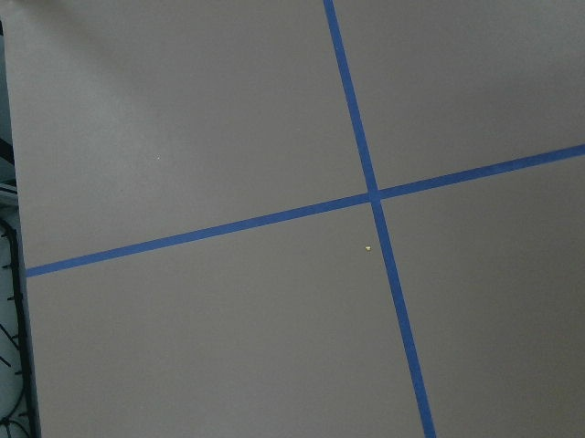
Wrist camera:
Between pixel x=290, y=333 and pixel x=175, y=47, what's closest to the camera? pixel x=290, y=333
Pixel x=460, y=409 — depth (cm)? 38.5
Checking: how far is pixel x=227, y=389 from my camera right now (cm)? 42.3
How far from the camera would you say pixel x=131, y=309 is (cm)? 45.1
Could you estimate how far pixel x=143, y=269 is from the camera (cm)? 45.5
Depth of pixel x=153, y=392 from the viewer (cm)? 43.5
